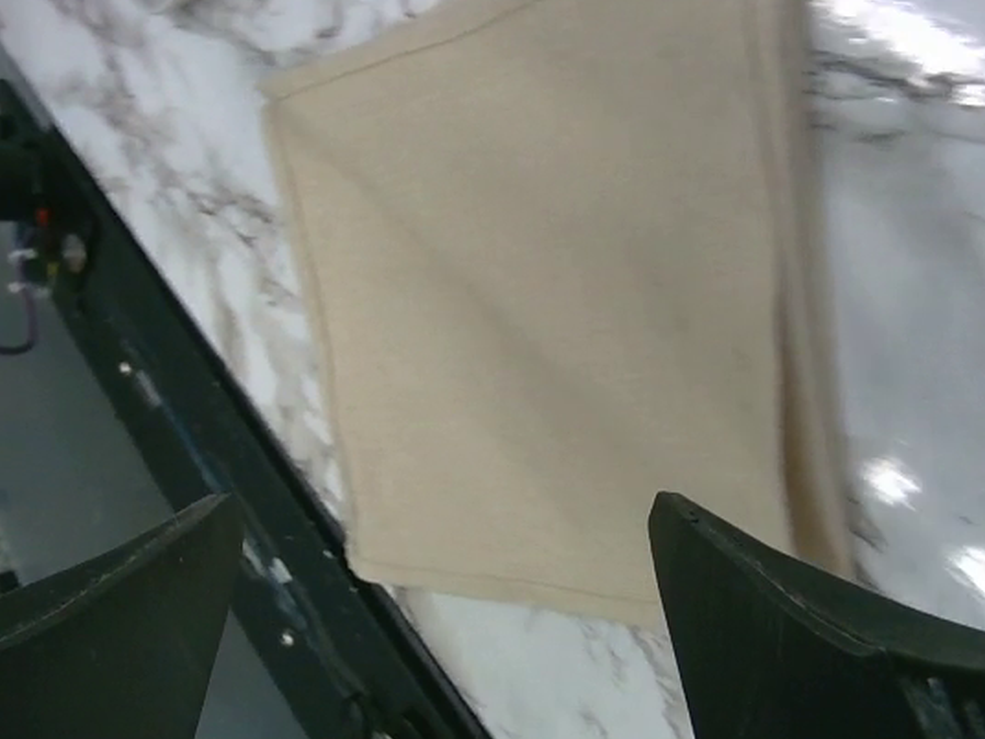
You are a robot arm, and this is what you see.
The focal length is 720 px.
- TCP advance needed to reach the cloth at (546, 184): 164 mm
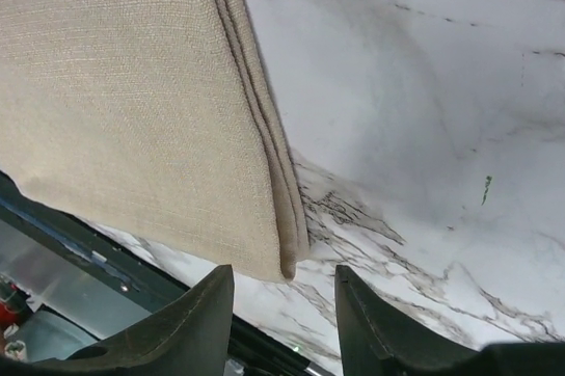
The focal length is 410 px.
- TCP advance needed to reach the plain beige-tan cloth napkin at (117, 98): 87 mm
